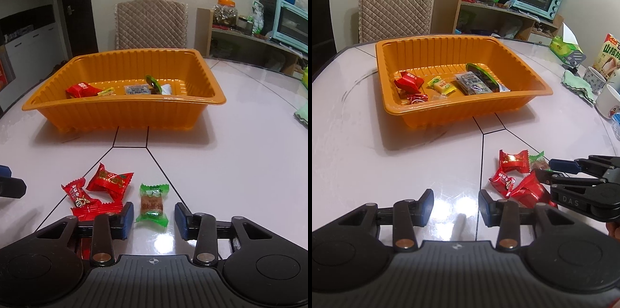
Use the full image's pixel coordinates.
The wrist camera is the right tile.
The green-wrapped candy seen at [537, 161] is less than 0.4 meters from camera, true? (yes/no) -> yes
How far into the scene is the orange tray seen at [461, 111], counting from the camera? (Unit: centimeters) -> I'd say 25.0 centimeters.
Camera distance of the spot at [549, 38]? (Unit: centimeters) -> I'd say 109.0 centimeters.
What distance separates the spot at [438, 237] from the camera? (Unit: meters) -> The camera is 0.183 meters from the spot at [438, 237].
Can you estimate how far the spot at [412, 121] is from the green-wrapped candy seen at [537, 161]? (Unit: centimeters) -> I'd say 19.1 centimeters.
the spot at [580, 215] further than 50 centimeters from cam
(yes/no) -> no
